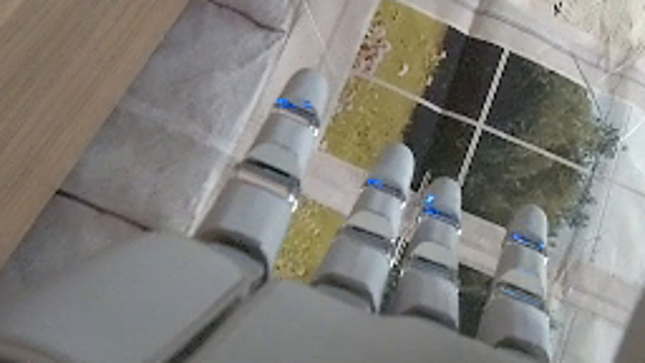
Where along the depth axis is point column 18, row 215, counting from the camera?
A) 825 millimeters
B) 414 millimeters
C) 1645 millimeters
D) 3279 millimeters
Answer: B
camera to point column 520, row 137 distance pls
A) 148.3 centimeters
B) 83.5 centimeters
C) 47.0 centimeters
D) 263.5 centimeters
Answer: C
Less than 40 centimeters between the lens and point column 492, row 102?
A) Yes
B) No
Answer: B
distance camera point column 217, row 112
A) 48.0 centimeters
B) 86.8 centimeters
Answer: A
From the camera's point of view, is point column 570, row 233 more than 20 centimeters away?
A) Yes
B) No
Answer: A
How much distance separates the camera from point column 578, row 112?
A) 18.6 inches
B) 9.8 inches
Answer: A
